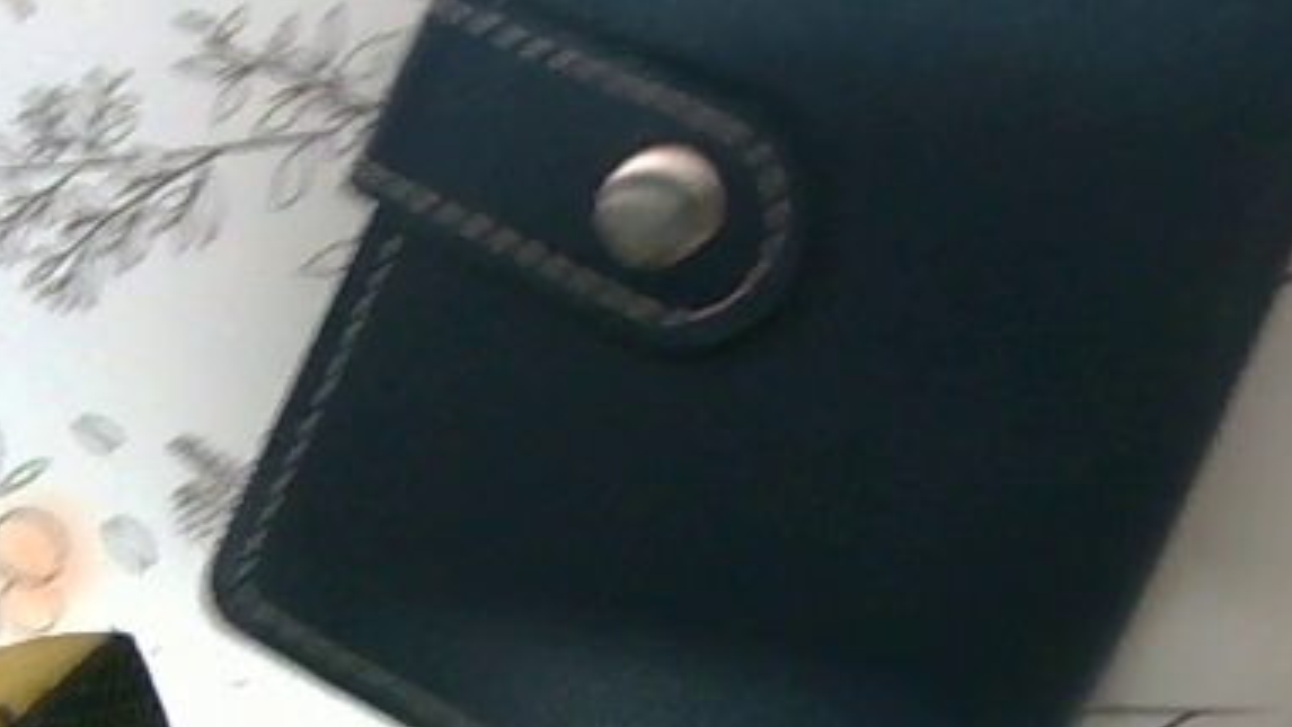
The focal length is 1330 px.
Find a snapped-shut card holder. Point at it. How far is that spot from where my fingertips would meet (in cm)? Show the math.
Where the fingertips would meet: at (811, 688), depth ≈ 9.3 cm
Snapped-shut card holder: at (847, 167), depth ≈ 11.2 cm
Forward = object depth − fingertip depth = 11.2 − 9.3 = 1.9 cm
Right of the fingertips ≈ 0.3 cm
Down from the fingertips ≈ -3.7 cm
Distance = √(forward² + right² + down²) = √(1.9² + 0.3² + (-3.7)²) = 4.2 cm
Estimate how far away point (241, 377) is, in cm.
13.8
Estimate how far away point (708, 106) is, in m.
0.111
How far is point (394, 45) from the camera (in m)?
0.137
